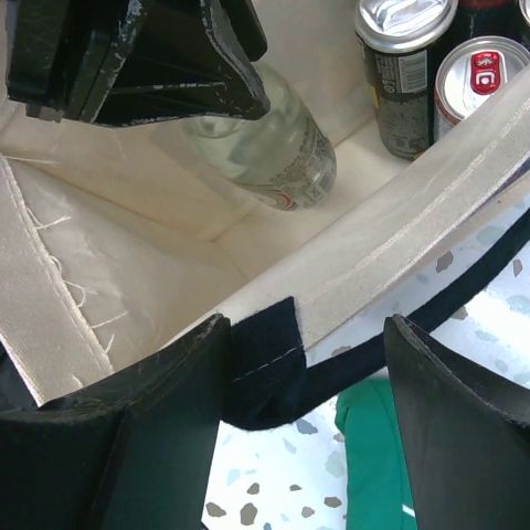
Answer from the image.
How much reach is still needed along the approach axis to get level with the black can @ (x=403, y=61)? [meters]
0.168 m
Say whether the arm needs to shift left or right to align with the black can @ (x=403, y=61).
right
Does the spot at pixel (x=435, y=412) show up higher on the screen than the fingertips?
no
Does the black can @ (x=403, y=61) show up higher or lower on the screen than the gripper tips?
higher
